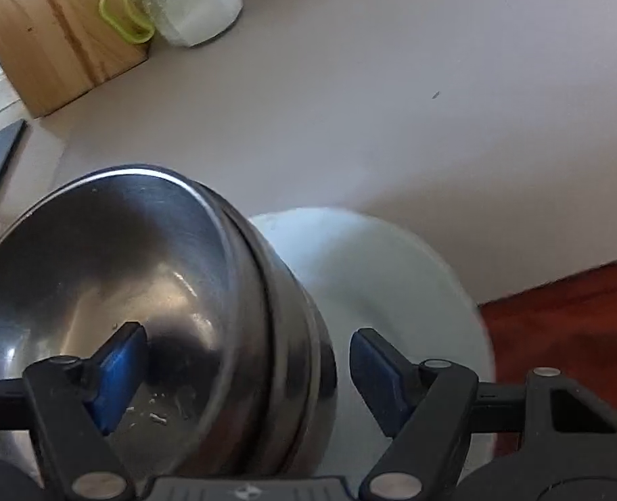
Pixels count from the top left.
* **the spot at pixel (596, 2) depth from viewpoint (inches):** 10.6
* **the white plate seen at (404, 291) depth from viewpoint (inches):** 7.4
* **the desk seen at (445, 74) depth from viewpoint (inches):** 11.2
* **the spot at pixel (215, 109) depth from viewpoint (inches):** 14.0
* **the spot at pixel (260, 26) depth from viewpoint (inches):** 15.9
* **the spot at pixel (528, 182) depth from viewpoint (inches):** 8.8
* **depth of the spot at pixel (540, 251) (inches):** 7.9
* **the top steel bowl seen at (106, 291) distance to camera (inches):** 6.3
